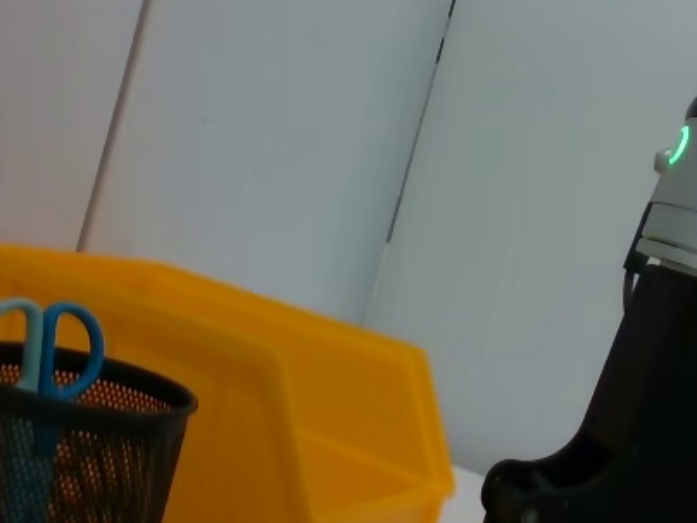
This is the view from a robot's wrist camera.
[request] I'd like the distance from the camera to the spot at pixel (316, 270). In millimetres, please. A rough figure will do. Return JSON.
[reply] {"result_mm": 835}
[request] ok so the spot at pixel (335, 26) and the spot at pixel (549, 135), which one is further away from the camera in this shot
Return JSON.
[reply] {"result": "spot at pixel (549, 135)"}
[request] What distance separates the spot at pixel (597, 144) from the camera (millimetres)? A rough figure will do. Return JSON.
[reply] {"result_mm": 856}
[request] Estimate the distance from the camera to the spot at pixel (404, 497). In millimetres, please. A rough figure will do. Return JSON.
[reply] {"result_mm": 486}
[request] Can you tell me which is farther away, the spot at pixel (539, 252) or the spot at pixel (249, 154)? Return JSON.
[reply] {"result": "spot at pixel (539, 252)"}
[request] I'm wondering how far the spot at pixel (539, 252) is from the spot at pixel (597, 144). In millimetres, please. A rough figure will do. Return JSON.
[reply] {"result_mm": 101}
[request] From the spot at pixel (249, 154), how far is the spot at pixel (549, 135) (millimetres)? A rough figure will do. Return JSON.
[reply] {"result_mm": 293}
